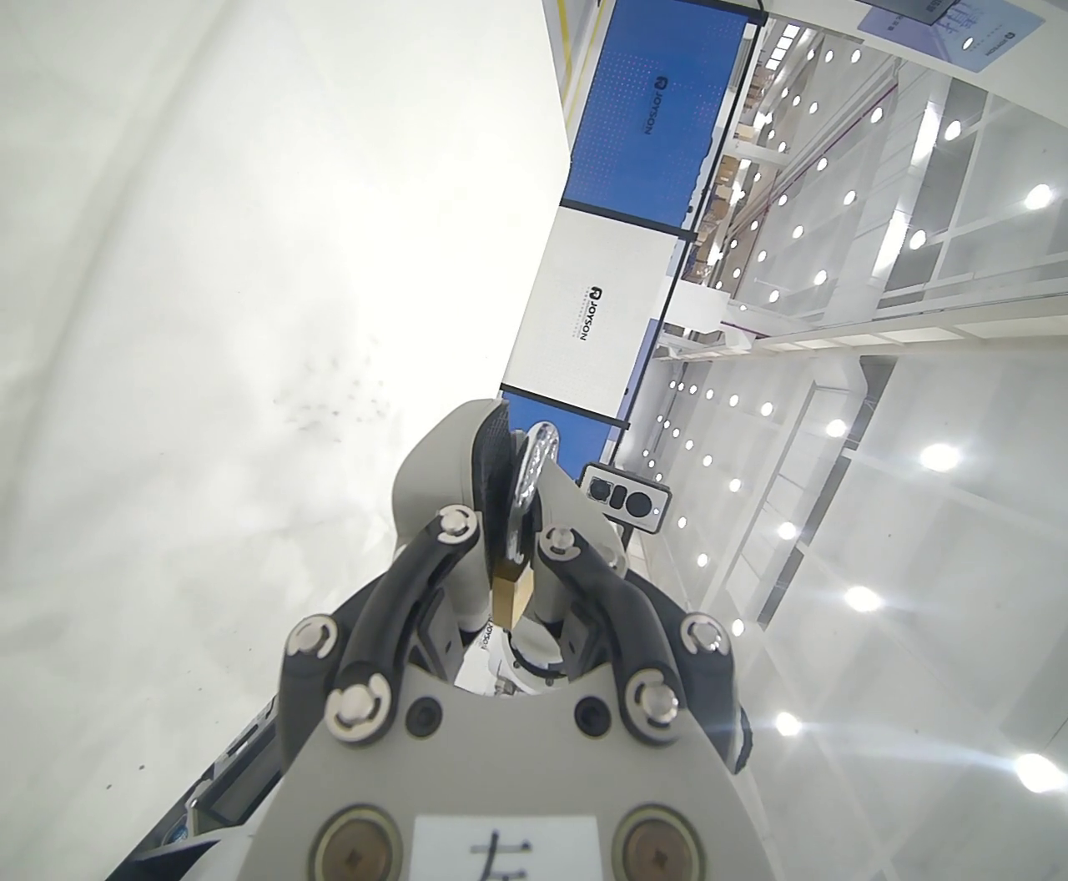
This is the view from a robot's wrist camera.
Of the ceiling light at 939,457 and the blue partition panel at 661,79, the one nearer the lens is the blue partition panel.
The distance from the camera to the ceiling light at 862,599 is 589.4 cm.
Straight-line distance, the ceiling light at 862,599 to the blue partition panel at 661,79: 738.8 cm.
